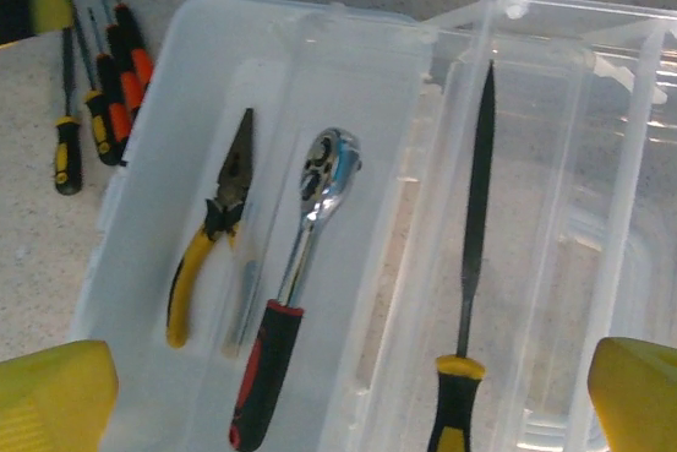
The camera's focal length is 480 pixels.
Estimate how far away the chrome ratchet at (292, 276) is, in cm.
21.1
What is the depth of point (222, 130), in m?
0.337
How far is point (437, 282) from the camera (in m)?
0.288
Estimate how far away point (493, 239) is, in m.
0.284
